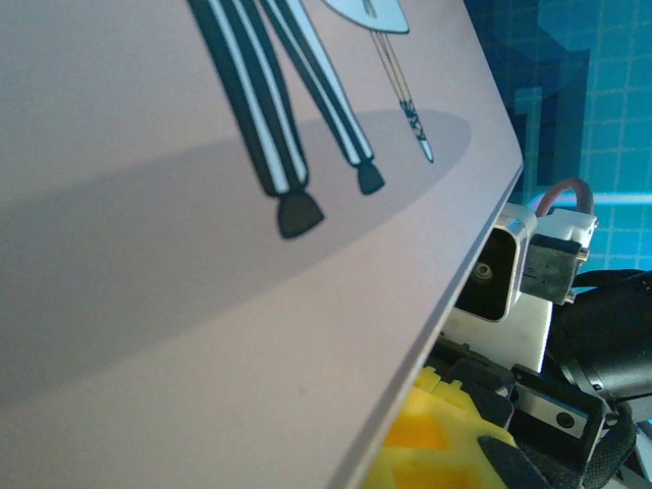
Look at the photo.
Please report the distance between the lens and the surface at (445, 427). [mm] Looks like 65 millimetres.
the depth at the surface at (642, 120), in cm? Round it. Approximately 50 centimetres.
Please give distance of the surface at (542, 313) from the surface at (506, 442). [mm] Roughly 109 millimetres.
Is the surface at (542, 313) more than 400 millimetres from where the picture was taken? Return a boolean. False
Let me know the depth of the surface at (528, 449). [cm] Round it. The surface at (528, 449) sits about 16 centimetres away.
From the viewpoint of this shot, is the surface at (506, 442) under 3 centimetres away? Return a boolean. False
